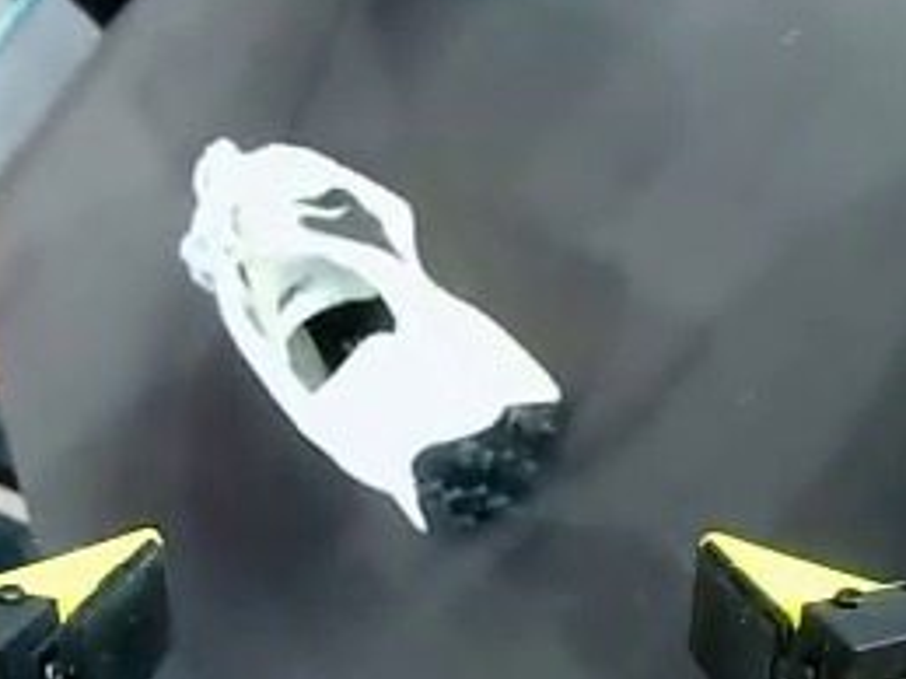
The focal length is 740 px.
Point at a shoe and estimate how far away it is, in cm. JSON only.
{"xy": [425, 400], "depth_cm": 26.8}
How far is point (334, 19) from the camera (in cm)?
57.9
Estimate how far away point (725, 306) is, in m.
0.316
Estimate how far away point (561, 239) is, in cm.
37.9
